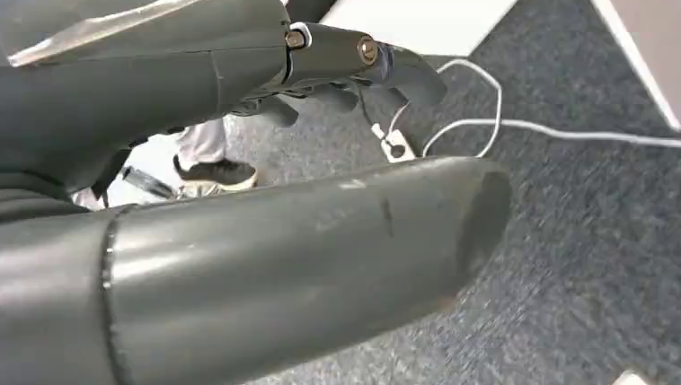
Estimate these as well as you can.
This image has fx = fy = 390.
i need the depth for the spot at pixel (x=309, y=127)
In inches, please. ~47.1 in
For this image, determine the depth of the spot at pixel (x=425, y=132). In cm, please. ~92.3 cm
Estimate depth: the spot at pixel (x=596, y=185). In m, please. ~0.664 m
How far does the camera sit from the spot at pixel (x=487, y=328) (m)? ~0.649 m
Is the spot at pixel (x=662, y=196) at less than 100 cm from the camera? yes
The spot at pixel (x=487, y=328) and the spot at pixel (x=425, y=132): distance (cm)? ~46.6 cm
